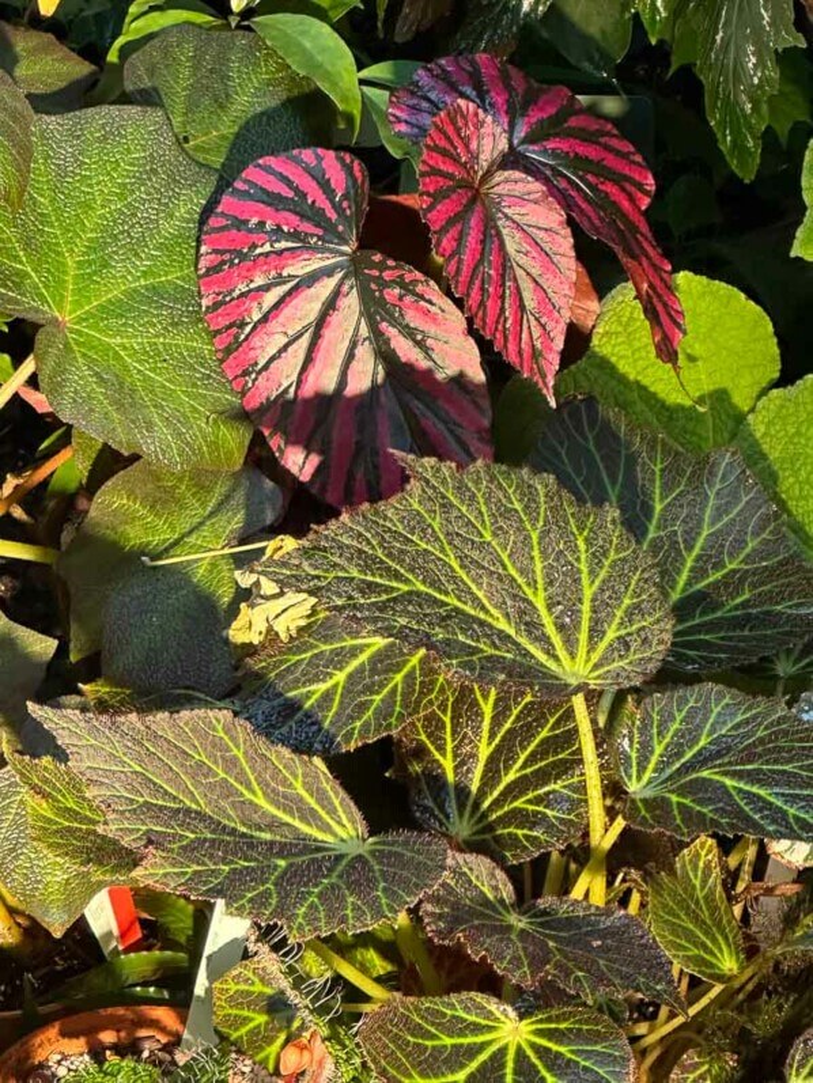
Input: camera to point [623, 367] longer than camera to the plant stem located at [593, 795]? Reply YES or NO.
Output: YES
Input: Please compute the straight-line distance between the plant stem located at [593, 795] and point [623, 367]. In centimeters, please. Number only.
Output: 22.2
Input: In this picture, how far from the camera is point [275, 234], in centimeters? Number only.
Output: 79.4
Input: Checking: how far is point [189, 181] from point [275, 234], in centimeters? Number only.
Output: 6.2
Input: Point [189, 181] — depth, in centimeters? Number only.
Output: 83.4
